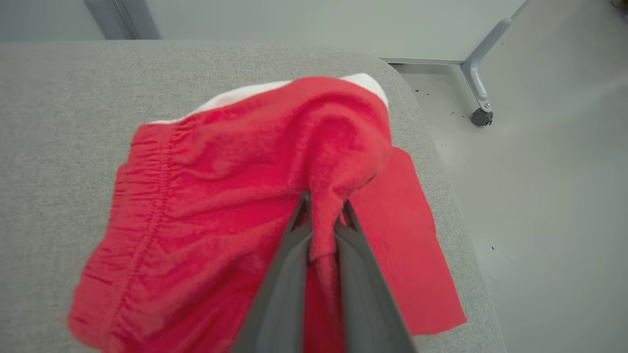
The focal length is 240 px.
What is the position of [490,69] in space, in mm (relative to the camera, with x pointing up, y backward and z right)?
(387, -849, 642)

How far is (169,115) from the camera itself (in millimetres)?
199

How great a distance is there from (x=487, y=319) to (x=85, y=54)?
41.4cm

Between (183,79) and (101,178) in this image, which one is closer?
(101,178)

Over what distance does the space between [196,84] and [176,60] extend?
0.037m

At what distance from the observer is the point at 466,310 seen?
0.181 metres

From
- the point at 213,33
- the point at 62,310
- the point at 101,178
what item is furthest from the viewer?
the point at 213,33

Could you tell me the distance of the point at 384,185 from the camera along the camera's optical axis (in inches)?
8.02

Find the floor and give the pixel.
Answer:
[550, 221]

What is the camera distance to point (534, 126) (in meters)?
0.764

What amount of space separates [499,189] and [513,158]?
0.137 m

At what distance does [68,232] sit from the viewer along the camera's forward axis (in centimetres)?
15.2

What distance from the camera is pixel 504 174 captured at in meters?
0.670

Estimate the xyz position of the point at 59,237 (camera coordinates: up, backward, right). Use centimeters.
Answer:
(-3.9, -14.9, -16.5)

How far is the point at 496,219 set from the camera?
60.0 cm

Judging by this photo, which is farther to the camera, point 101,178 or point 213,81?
point 213,81

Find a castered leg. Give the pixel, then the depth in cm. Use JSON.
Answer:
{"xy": [478, 93], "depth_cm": 78.1}

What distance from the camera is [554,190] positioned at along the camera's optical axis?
0.668 m

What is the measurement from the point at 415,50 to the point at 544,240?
23.35 inches
